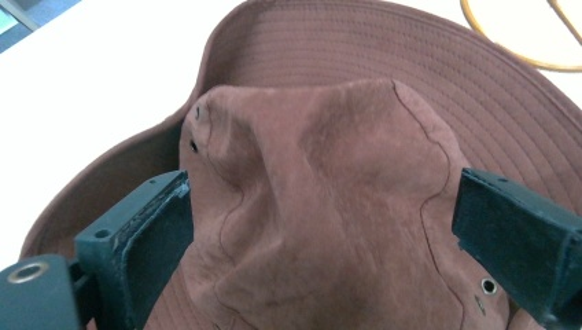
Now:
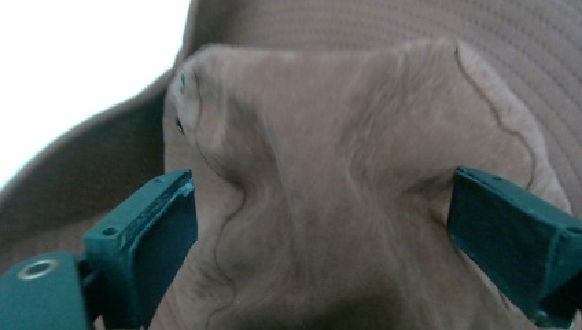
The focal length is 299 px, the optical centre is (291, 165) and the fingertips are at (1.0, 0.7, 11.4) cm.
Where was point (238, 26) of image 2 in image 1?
[238, 72]
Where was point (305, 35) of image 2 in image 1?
[291, 77]
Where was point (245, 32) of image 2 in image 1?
[243, 76]
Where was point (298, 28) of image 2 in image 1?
[286, 72]
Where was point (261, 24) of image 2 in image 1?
[256, 69]
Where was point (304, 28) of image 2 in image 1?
[290, 72]
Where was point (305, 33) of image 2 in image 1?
[291, 76]
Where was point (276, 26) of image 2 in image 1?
[268, 71]
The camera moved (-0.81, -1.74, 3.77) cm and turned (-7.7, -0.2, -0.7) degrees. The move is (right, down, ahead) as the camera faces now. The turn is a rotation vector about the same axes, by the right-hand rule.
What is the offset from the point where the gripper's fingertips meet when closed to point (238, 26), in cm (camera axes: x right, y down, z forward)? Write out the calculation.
Match in image 1: (238, 72)
Lens distortion: small
Corrected for the turn = (238, 72) rotated by (7.7, 0.2, 0.7) degrees = (238, 25)
Parallax in y = 25 − 26 = -1 px, too small to triangulate
Estimated depth ≈ 18.1 cm
Right of the camera = (x − centre x) × depth / focal length = (238 − 291) × 18.1 / 299 = -3.2 cm
Down from the camera = (y − centre y) × depth / focal length = (26 − 165) × 18.1 / 299 = -8.4 cm
Offset = (right, down, depth) − fingertips = (-3.2, -8.4, 18.1) − (1.0, 0.7, 11.4) = (-4.2, -9.1, 6.7) cm
Between the fingers? no
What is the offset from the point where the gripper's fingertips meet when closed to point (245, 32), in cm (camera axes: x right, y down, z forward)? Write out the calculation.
Match in image 1: (243, 76)
Lens distortion: small
Corrected for the turn = (243, 76) rotated by (7.7, 0.2, 0.7) degrees = (243, 30)
Parallax in x = 243 − 245 = -2 px, too small to triangulate
Estimated depth ≈ 18.2 cm
Right of the camera = (x − centre x) × depth / focal length = (245 − 291) × 18.2 / 299 = -2.8 cm
Down from the camera = (y − centre y) × depth / focal length = (32 − 165) × 18.2 / 299 = -8.1 cm
Offset = (right, down, depth) − fingertips = (-2.8, -8.1, 18.2) − (1.0, 0.7, 11.4) = (-3.8, -8.8, 6.8) cm
Between the fingers? no
